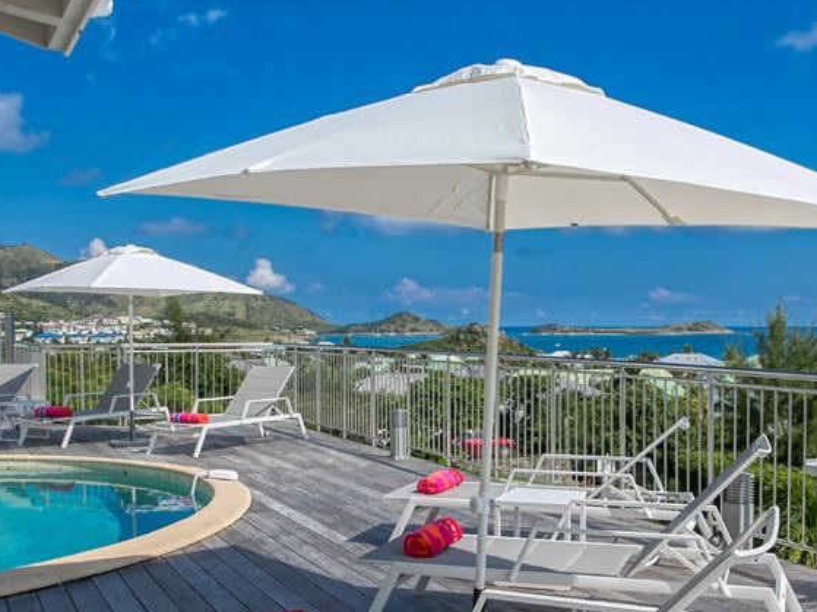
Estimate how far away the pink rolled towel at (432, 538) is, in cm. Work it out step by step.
Opposite edges: (403, 554), (460, 524)
True size ≈ 29.0 cm
Apparent size = sqrt((460 - 403)^2 + (554 - 524)^2) = 64 px
Focal length ≈ 920 px
Depth = focal length * true size / apparent size = 920 * 29.0 / 64 = 416.9 cm
